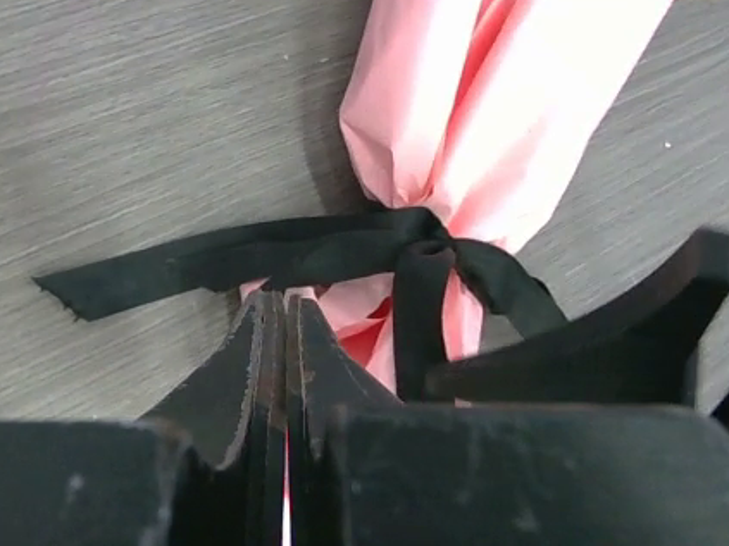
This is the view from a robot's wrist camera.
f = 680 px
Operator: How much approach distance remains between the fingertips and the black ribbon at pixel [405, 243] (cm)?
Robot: 10.2 cm.
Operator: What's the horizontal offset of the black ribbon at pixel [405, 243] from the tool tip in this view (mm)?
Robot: Right 51 mm.
